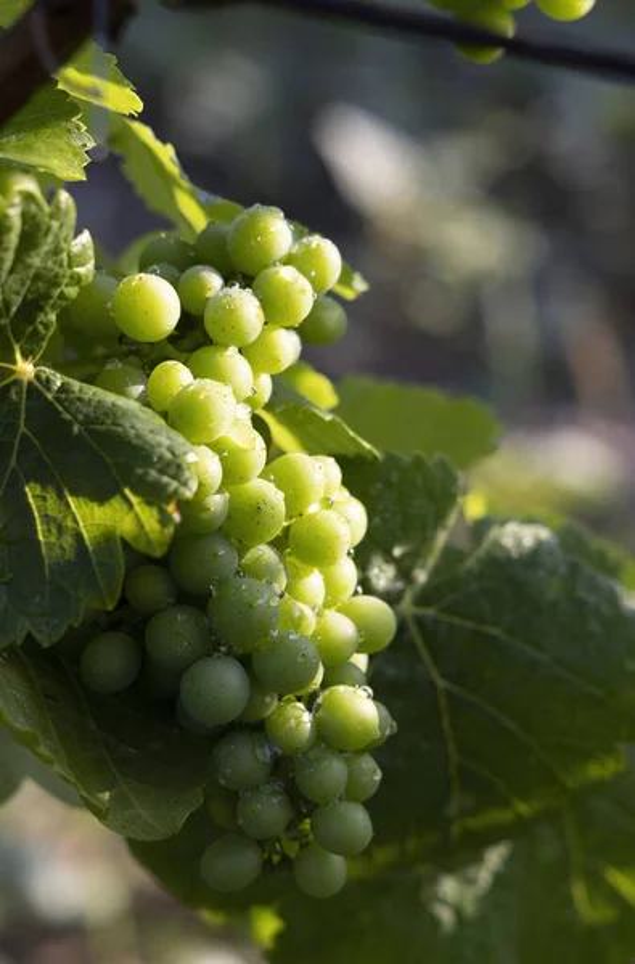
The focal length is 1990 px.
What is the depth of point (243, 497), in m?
0.373
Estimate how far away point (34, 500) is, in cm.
36.0
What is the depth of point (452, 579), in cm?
45.1
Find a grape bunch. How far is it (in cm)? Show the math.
Pixel: (249, 553)
Endpoints: (206, 230), (303, 890)
Size in pixels = √((303 - 206)² + (890 - 230)²) = 667 px
Physical size ≈ 12.7 cm
Depth = focal length × physical size / size in pixels = 1990 × 12.7 / 667 = 37.9 cm
